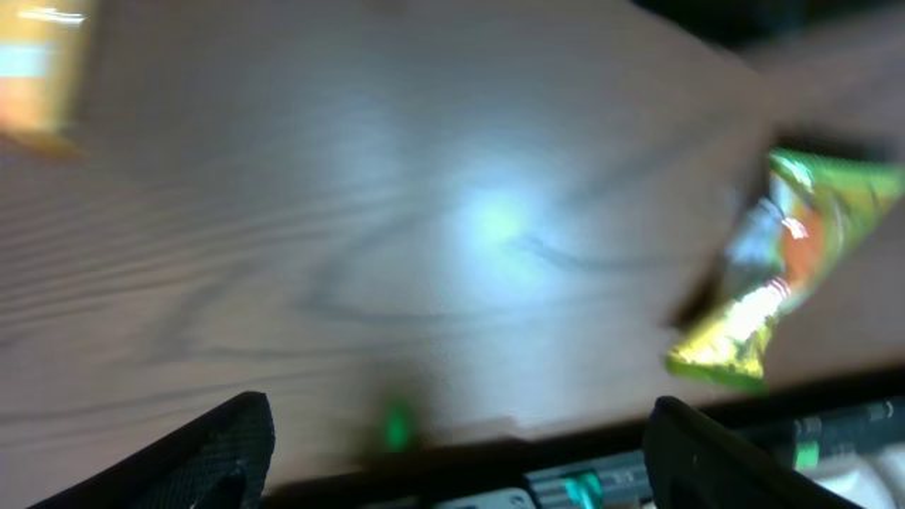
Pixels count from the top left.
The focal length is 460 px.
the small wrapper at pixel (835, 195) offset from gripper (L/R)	17 cm right.
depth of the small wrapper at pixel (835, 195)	20 cm.
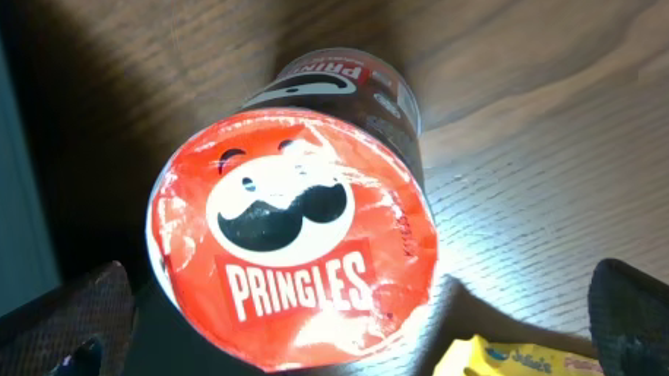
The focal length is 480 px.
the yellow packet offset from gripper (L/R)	6 cm right.
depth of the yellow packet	21 cm.
